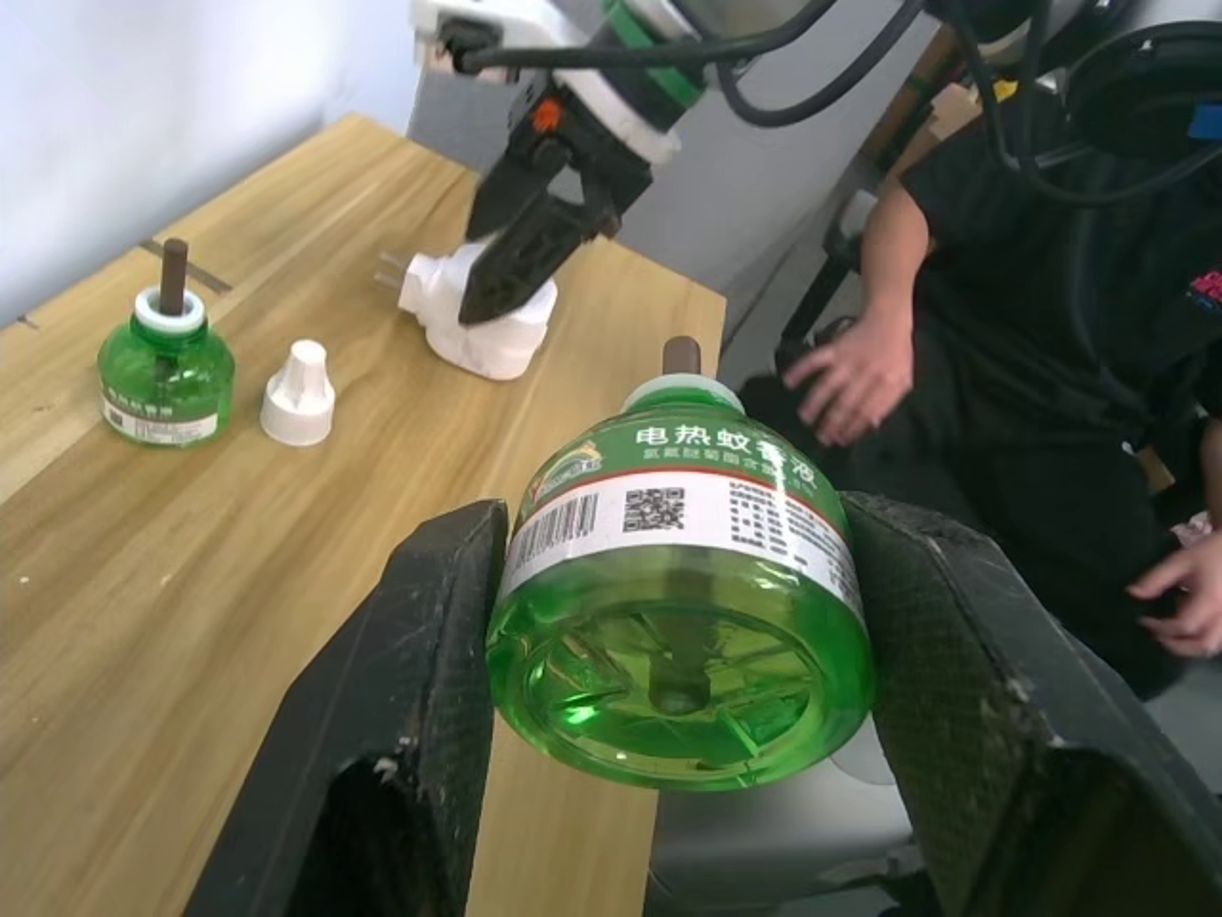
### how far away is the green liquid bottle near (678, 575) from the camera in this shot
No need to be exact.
It's 0.07 m away.

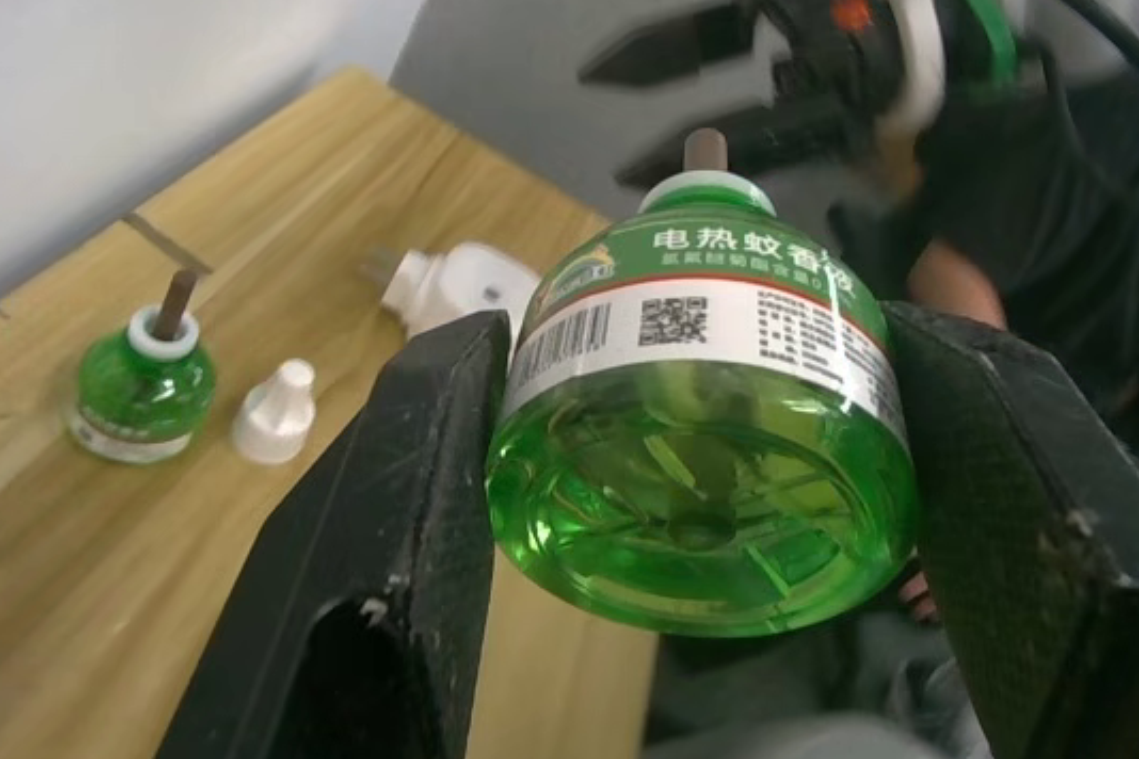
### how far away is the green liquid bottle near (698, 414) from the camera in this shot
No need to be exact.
It's 0.07 m away.

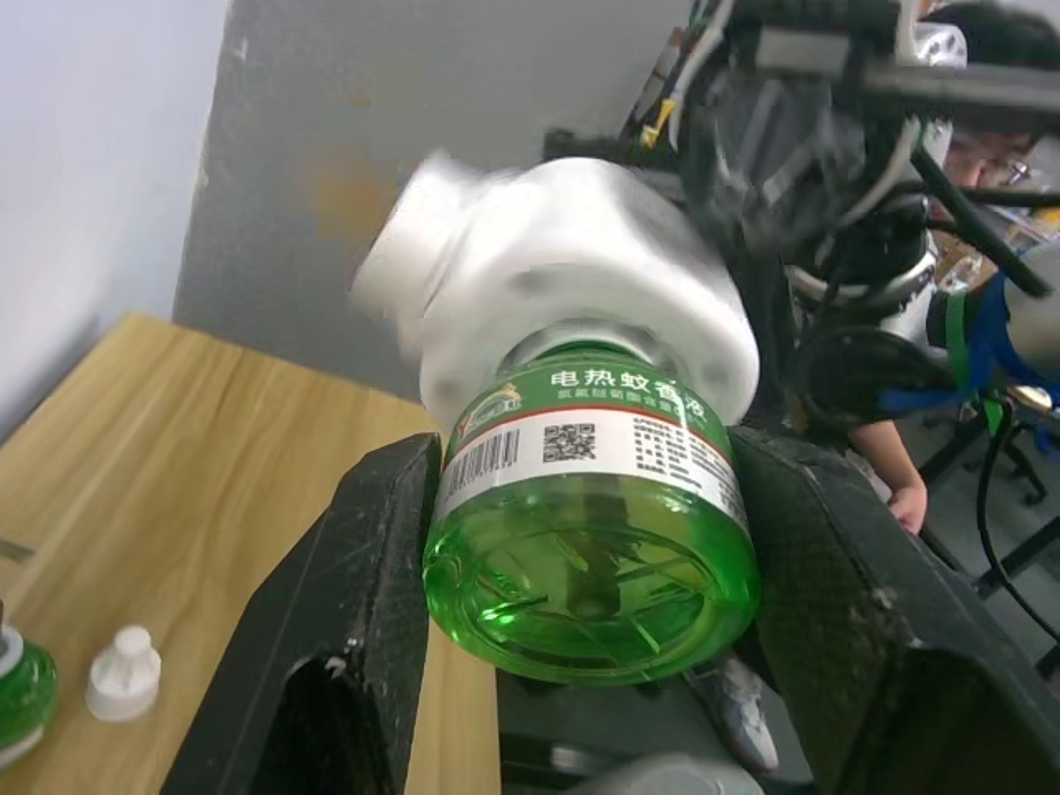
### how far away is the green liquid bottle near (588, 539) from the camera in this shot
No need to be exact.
It's 0.07 m away.

